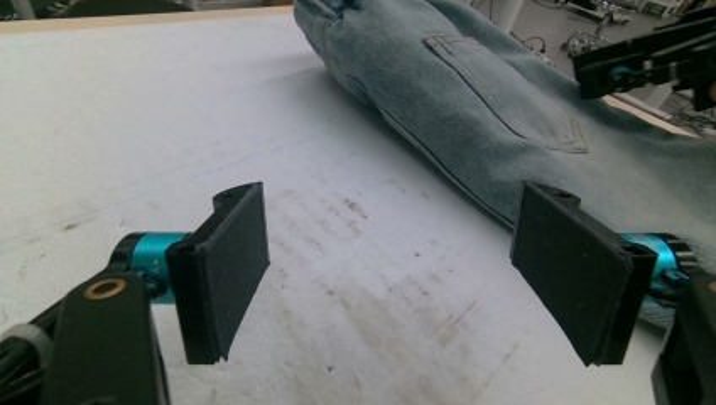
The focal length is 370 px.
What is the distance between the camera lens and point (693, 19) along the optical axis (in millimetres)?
259

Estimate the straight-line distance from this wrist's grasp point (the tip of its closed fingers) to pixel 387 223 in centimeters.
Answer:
7.6

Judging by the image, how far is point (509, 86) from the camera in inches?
9.39

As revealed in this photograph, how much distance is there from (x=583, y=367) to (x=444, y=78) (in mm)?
163

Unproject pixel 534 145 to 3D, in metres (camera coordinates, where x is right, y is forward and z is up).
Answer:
(0.101, 0.209, 0.032)

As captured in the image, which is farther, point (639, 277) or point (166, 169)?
point (166, 169)

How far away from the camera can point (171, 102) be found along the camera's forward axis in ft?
0.764

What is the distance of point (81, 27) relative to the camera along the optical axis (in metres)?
0.286

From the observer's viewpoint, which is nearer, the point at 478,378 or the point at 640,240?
the point at 640,240

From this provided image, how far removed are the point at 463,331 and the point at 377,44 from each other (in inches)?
6.80

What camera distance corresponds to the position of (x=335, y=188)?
0.201m

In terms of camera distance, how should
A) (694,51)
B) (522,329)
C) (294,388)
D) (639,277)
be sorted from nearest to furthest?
(639,277) < (294,388) < (522,329) < (694,51)

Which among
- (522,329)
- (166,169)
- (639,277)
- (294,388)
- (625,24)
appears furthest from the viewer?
(625,24)

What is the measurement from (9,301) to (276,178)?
115 millimetres

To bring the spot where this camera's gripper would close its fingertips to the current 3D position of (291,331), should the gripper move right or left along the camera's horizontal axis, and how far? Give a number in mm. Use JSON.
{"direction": "left", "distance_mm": 35}

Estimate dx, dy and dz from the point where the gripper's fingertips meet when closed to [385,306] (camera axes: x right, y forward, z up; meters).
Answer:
(0.002, 0.039, -0.036)

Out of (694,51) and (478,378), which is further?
(694,51)

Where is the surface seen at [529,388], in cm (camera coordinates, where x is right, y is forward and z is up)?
(6.5, 13.9, -7.1)

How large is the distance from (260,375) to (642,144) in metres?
0.312

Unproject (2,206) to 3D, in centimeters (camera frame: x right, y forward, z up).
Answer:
(-15.0, 15.4, -0.2)

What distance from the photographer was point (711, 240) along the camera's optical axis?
8.37 inches

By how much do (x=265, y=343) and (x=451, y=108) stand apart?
160 mm

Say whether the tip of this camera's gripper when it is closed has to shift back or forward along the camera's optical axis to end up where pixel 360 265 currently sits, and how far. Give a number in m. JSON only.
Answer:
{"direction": "forward", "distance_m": 0.052}

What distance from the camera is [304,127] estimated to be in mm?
240

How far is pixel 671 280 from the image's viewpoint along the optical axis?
0.071 metres

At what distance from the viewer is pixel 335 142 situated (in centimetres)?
23.4

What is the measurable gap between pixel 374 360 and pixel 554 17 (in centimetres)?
398.9
